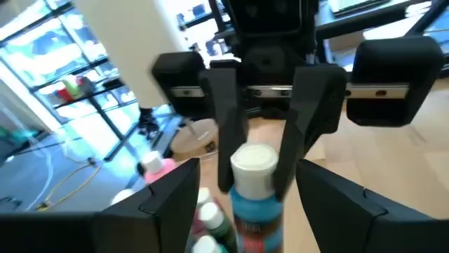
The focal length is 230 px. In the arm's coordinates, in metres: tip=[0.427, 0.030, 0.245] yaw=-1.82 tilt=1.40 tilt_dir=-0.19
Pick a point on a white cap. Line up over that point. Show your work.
White cap: pixel (252, 176)
Spot straight below the gripper: (259, 197)
Error right in the image ~ 0.000 m
Error up in the image ~ 0.003 m
Image right, in the arm's axes = (cos(yaw), sin(yaw)) = (cos(-1.82), sin(-1.82)) = (-0.247, -0.969)
Image up, in the arm's axes = (-sin(yaw), cos(yaw)) = (0.969, -0.247)
Move = error right * image right + error up * image up = 0.000 * (-0.247, -0.969) + 0.003 * (0.969, -0.247) = (0.003, -0.001) m
Target = tip + move = (0.427, 0.030) + (0.003, -0.001) = (0.430, 0.029) m
Distance to move = sqrt(0.003**2 + (-0.001)**2) = 0.003 m
Lined up to begin with (within 0.02 m)? 0.003 < 0.02, so yes
